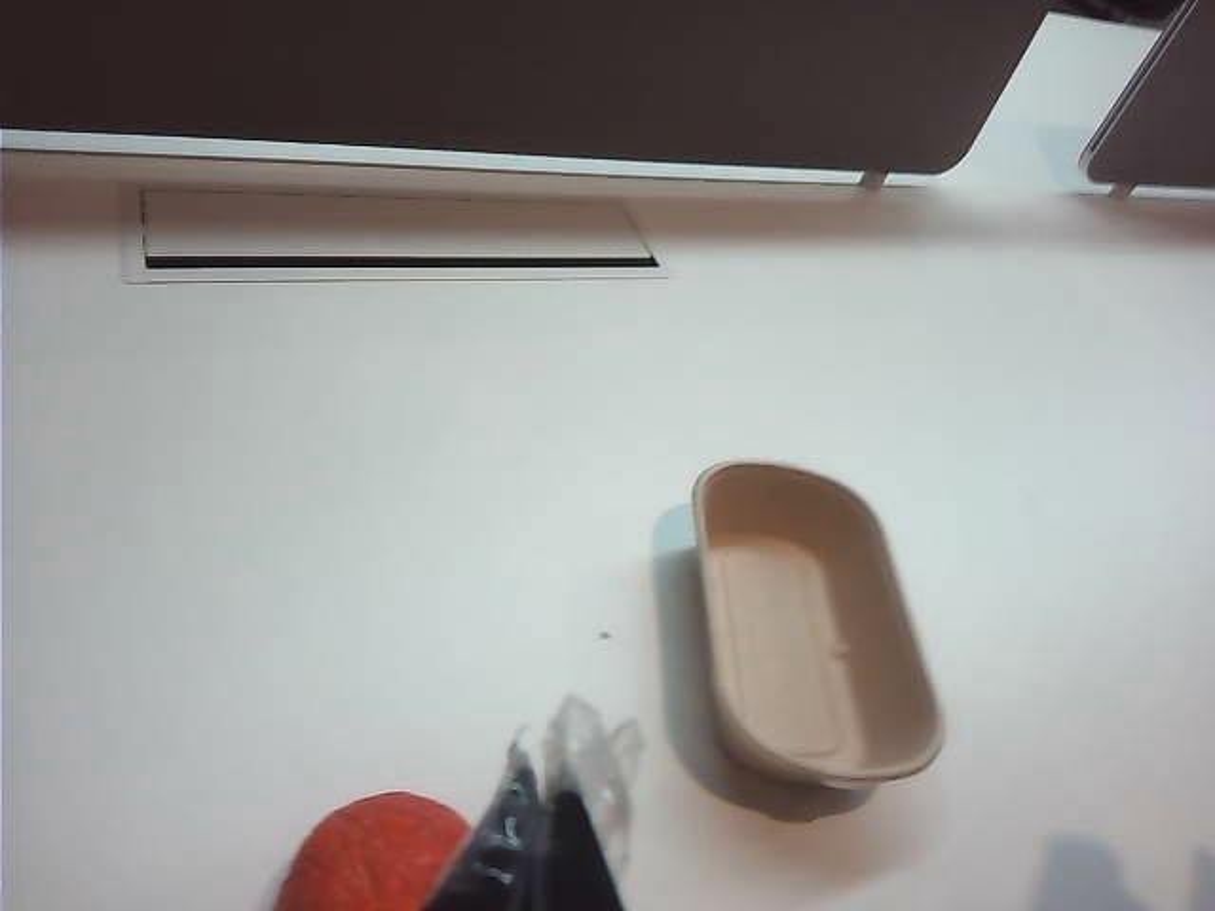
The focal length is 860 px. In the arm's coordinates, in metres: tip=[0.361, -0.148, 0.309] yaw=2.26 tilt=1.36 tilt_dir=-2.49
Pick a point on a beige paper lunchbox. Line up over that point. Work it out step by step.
Beige paper lunchbox: at (824, 701)
Spot straight below the gripper: below the image
Gap right in the image ≈ 0.168 m
Gap up in the image ≈ 0.210 m
Image right, in the arm's axes = (cos(yaw), sin(yaw)) = (cos(2.26), sin(2.26)) = (-0.636, 0.772)
Image up, in the arm's axes = (-sin(yaw), cos(yaw)) = (-0.772, -0.636)
Move = gap right * image right + gap up * image up = 0.168 * (-0.636, 0.772) + 0.210 * (-0.772, -0.636) = (-0.269, -0.004) m
Goal = tip + move = (0.361, -0.148) + (-0.269, -0.004) = (0.092, -0.152) m
Length of the move = sqrt((-0.269)^2 + (-0.004)^2) = 0.269 m
Lined up to begin with (within 0.02 m)? 0.269 >= 0.02, so no
